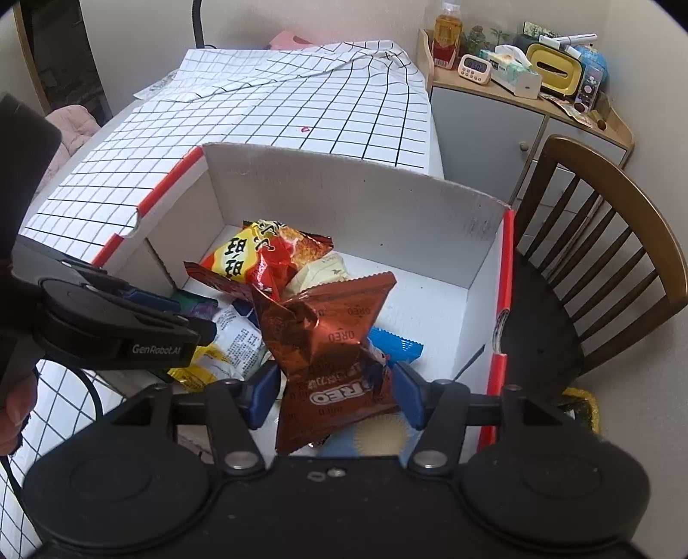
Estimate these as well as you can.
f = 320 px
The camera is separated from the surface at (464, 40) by 0.588m.
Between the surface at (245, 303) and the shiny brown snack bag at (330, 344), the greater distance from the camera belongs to the surface at (245, 303).
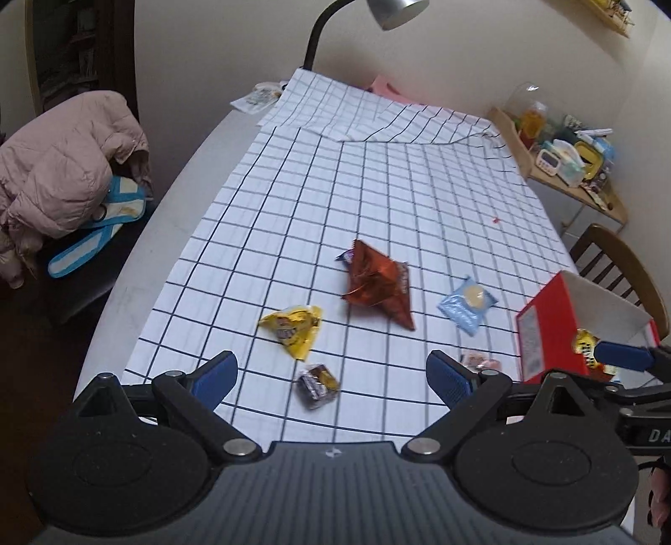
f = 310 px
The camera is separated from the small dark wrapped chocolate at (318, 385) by 0.273m.
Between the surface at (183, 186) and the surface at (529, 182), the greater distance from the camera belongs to the surface at (529, 182).
